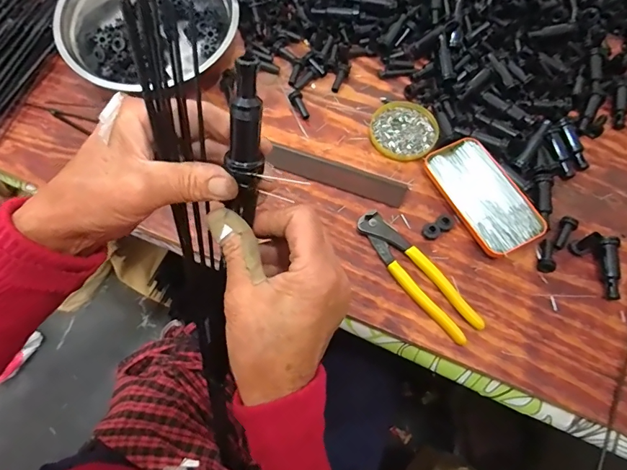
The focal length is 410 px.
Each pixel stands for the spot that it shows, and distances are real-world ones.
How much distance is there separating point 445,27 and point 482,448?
946 mm

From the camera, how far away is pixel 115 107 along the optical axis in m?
0.244

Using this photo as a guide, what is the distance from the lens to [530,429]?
36.72 inches

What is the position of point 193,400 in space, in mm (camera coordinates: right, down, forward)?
(-155, 214, 535)

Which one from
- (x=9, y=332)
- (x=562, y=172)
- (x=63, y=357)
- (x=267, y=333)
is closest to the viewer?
(x=267, y=333)

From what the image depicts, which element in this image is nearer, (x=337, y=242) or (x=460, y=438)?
(x=337, y=242)

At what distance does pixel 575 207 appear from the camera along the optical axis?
0.492m

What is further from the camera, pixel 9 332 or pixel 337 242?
pixel 337 242

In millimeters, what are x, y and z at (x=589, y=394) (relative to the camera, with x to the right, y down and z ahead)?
(267, 154, 400)

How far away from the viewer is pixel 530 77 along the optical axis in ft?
1.794

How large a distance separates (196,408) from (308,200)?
301mm

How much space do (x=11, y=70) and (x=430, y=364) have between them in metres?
0.635

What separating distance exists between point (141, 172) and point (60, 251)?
0.274 feet

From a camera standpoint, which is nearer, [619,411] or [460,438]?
[619,411]

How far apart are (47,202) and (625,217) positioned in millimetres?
575

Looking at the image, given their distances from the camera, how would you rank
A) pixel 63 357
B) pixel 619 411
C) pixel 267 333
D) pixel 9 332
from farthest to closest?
pixel 63 357
pixel 619 411
pixel 9 332
pixel 267 333

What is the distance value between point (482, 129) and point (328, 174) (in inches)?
8.00

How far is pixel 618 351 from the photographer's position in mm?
418

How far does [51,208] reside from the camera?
24.5 centimetres

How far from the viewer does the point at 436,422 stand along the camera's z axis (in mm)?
1074

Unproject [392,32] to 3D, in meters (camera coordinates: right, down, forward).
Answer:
(0.108, -0.278, 0.567)

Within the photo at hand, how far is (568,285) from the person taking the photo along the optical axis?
0.446m

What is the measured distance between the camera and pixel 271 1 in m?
0.611
